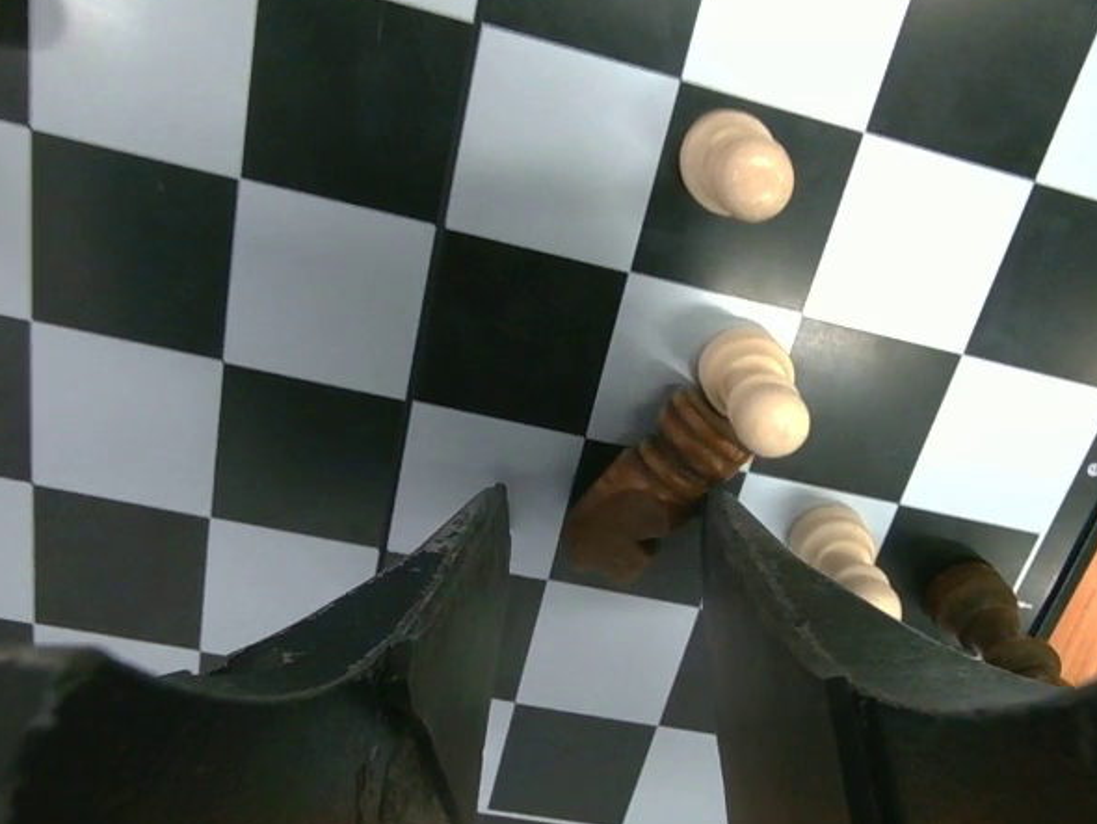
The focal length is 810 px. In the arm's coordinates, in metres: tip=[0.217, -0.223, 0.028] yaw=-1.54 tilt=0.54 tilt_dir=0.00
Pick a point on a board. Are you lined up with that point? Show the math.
Board: pixel (317, 278)
Going straight down, the gripper lands at: (605, 505)
Offset right in the image ≈ -0.049 m
Offset up in the image ≈ 0.042 m
Image right, in the arm's axes = (cos(yaw), sin(yaw)) = (cos(-1.54), sin(-1.54)) = (0.031, -1.000)
Image up, in the arm's axes = (-sin(yaw), cos(yaw)) = (1.000, 0.031)
Move = offset right · image right + offset up · image up = -0.049 · (0.031, -1.000) + 0.042 · (1.000, 0.031) = (0.040, 0.050) m
New position = tip + move = (0.217, -0.223) + (0.040, 0.050) = (0.257, -0.173) m
Distance to move = √(0.040² + 0.050²) = 0.064 m
Lined up (within 0.02 m)? 0.064 ≥ 0.02, so no
